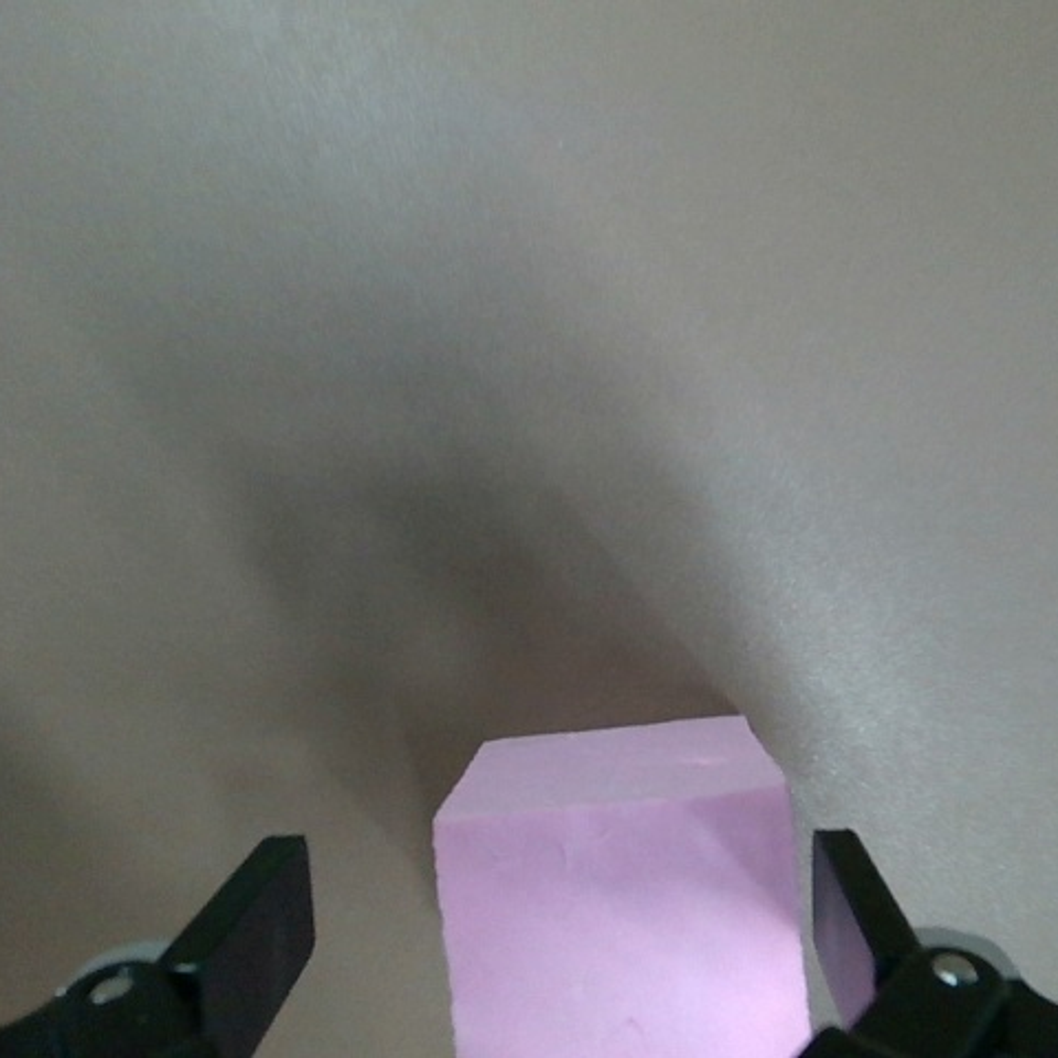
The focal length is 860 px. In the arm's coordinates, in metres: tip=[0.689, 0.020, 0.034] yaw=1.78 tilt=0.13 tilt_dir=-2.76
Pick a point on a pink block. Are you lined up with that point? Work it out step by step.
Pink block: at (620, 884)
Where the gripper would land: (564, 842)
Gap right in the picture: about 0.011 m
Gap up in the picture: about 0.001 m
Picture right, in the arm's axes = (cos(yaw), sin(yaw)) = (cos(1.78), sin(1.78)) = (-0.208, 0.978)
Picture up, in the arm's axes = (-sin(yaw), cos(yaw)) = (-0.978, -0.208)
Move = gap right * picture right + gap up * picture up = 0.011 * (-0.208, 0.978) + 0.001 * (-0.978, -0.208) = (-0.003, 0.011) m
Goal = tip + move = (0.689, 0.020) + (-0.003, 0.011) = (0.686, 0.031) m
Distance to move = sqrt((-0.003)^2 + 0.011^2) = 0.011 m
Lined up (within 0.02 m)? 0.011 < 0.02, so yes
